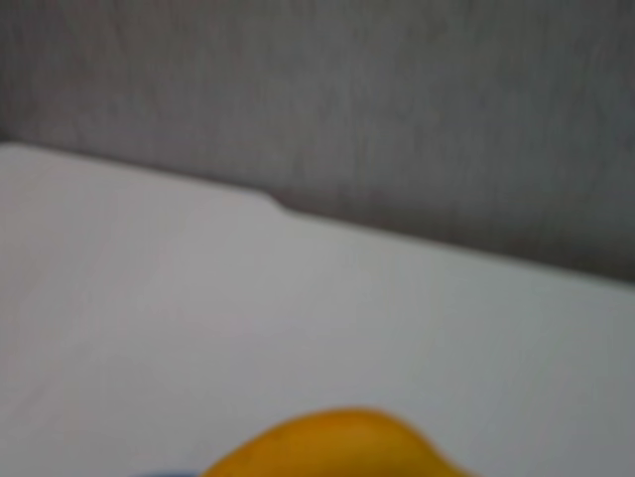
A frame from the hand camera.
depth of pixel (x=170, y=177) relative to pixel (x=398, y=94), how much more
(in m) ~0.130 metres
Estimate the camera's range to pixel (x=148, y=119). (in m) ~0.662 metres
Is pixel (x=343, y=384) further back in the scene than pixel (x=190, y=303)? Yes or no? no
